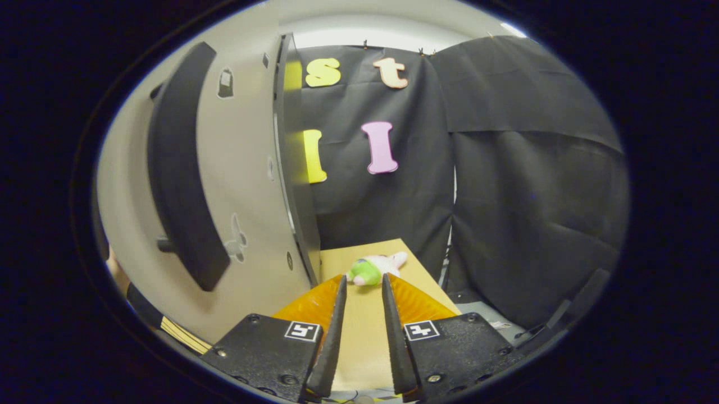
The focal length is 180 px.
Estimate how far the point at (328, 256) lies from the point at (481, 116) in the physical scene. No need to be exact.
106 centimetres
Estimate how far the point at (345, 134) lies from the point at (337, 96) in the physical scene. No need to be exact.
27 centimetres
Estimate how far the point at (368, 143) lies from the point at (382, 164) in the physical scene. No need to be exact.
14 centimetres
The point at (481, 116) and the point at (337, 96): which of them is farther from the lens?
The point at (337, 96)
